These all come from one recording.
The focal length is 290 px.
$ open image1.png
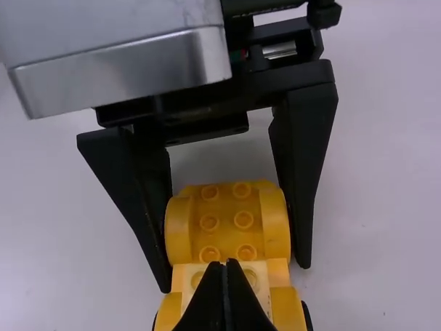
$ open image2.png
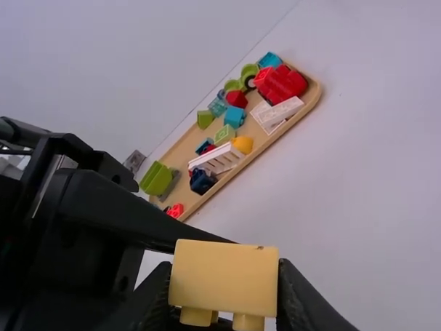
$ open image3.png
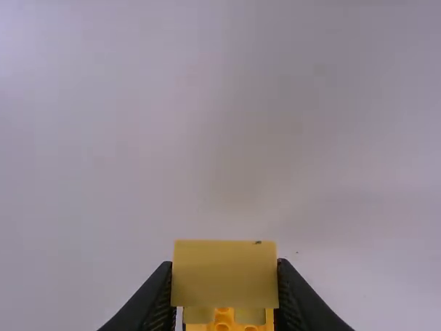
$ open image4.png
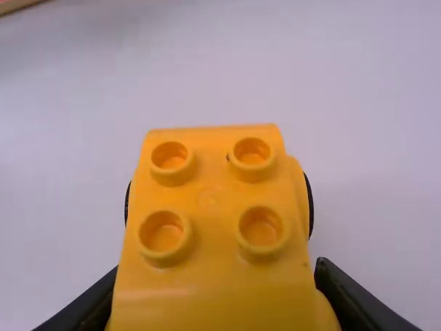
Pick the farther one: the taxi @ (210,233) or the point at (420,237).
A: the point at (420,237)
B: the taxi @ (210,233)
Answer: A
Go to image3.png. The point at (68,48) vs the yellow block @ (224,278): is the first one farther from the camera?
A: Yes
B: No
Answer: A
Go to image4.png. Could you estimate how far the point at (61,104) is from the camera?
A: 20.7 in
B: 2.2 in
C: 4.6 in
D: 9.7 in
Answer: D
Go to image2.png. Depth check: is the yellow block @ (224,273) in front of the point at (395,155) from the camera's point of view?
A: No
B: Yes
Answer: B
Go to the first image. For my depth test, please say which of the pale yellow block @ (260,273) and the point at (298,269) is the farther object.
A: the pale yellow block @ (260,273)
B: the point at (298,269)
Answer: B
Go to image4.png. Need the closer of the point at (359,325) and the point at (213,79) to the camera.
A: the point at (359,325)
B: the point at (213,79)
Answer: A
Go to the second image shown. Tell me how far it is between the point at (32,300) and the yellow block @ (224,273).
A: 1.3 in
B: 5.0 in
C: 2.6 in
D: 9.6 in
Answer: C
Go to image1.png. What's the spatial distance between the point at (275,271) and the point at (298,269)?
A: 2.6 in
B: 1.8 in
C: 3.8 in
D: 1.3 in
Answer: D
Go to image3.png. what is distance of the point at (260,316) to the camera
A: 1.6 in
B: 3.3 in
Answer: B
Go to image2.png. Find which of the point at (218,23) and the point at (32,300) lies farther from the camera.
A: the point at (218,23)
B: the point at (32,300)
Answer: A
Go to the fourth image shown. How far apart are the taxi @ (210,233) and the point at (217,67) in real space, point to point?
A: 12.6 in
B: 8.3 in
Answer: B
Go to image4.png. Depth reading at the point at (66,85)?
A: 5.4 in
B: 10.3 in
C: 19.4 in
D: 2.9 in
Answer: B
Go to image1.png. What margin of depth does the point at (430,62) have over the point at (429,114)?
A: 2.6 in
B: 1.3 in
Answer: B
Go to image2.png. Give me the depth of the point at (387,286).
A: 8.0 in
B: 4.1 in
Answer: A
